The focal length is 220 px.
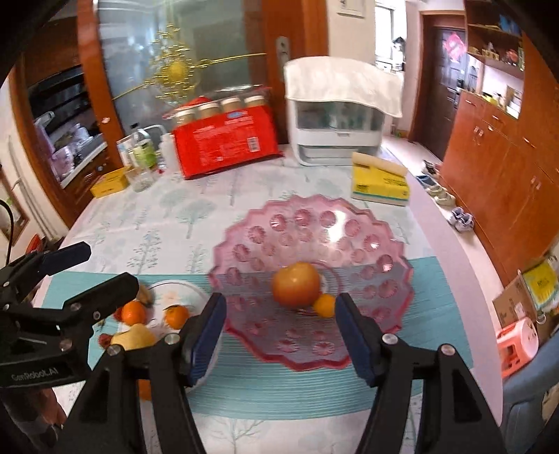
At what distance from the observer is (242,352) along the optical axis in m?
0.262

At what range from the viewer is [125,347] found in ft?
0.661

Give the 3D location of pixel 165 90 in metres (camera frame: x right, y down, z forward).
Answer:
(-0.398, -0.518, 0.525)

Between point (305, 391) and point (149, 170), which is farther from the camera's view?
point (149, 170)

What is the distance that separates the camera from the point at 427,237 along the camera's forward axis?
36.9cm

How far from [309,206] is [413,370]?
0.322 meters

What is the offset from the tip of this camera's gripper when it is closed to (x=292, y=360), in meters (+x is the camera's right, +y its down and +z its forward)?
(0.011, 0.085, 0.063)

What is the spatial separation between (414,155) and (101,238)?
2967 millimetres

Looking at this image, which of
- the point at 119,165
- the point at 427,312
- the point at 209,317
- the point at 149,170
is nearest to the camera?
the point at 209,317

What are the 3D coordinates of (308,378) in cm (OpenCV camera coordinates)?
(3.7, 17.9, 23.2)

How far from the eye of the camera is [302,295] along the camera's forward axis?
251 millimetres

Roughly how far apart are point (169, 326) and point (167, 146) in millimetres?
554

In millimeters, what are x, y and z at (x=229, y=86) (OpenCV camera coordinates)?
(-169, -513, 562)

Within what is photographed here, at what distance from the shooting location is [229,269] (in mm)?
292

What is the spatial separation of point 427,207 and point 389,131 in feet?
9.519

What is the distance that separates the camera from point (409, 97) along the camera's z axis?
2.142 meters

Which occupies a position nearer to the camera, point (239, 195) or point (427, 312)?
point (427, 312)

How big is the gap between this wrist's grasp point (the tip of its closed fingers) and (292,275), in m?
0.133

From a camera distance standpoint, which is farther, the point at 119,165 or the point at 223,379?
the point at 119,165

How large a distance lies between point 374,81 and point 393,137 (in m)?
2.824

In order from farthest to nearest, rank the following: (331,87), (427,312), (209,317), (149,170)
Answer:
(149,170) > (331,87) > (427,312) > (209,317)

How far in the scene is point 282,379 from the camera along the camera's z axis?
234 mm

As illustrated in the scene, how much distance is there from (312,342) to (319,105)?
49.6 cm

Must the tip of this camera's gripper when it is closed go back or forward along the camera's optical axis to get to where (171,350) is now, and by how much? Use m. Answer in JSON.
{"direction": "back", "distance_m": 0.061}

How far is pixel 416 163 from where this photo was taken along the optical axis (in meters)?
2.003

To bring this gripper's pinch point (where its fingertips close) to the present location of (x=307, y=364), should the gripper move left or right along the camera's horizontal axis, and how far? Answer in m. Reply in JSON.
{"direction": "right", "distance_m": 0.026}

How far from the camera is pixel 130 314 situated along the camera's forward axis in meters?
0.265
